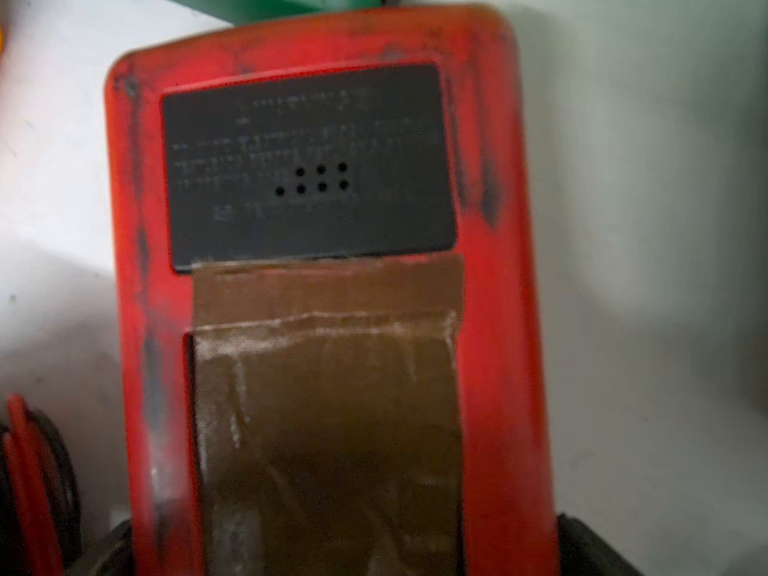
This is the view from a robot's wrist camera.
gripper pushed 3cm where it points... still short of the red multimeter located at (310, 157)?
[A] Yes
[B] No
B

